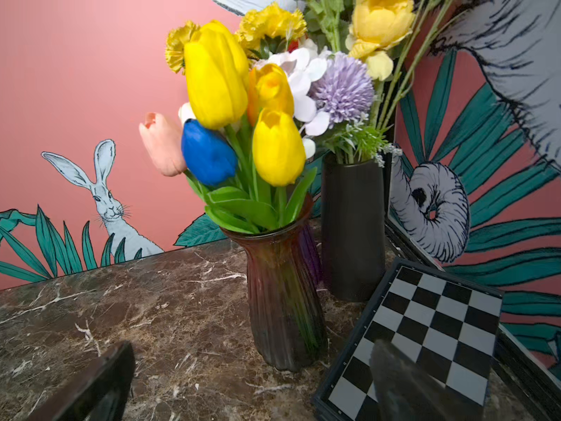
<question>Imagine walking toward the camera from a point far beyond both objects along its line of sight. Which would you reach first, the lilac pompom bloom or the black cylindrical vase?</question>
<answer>the black cylindrical vase</answer>
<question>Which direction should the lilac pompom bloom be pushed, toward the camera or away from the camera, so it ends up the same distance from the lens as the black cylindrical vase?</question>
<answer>away from the camera</answer>
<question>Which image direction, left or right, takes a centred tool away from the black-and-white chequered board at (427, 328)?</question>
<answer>left</answer>
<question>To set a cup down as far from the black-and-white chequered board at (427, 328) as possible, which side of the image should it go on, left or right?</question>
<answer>left</answer>
